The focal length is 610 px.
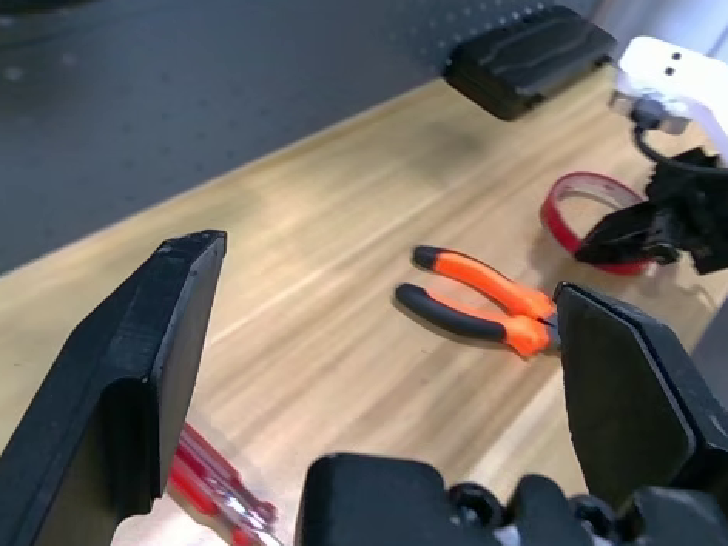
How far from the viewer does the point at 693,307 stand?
411mm

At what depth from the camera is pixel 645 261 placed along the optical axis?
0.415m

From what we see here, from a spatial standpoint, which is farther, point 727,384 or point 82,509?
point 727,384

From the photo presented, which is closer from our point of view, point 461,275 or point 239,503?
point 239,503

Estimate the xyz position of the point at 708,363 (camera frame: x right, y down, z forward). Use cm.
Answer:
(69.2, 18.1, 123.3)

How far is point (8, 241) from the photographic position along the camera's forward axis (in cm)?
28.4

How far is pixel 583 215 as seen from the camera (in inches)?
17.90

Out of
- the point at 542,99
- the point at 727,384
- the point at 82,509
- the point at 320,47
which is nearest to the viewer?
the point at 82,509

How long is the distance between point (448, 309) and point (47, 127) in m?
0.223

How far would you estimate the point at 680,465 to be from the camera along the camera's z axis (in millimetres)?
84

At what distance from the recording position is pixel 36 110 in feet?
0.835

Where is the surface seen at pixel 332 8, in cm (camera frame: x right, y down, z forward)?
(-1.9, -15.8, 35.8)

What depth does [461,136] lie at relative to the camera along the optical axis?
1.618 feet

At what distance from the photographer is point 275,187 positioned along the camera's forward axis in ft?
1.352

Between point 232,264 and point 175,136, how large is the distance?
81 millimetres

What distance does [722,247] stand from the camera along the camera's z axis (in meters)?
0.354

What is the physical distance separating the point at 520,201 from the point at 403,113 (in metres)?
0.123

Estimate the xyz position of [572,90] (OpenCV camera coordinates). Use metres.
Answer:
(0.202, -0.177, 0.584)

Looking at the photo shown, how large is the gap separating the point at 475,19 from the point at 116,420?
19.75 inches

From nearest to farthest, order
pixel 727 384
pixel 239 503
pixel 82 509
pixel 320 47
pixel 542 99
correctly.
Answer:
pixel 82 509, pixel 239 503, pixel 320 47, pixel 542 99, pixel 727 384

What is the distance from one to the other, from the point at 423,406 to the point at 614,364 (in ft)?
0.724

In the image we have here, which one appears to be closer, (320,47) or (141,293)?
(141,293)

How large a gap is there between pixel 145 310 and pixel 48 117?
0.216 meters
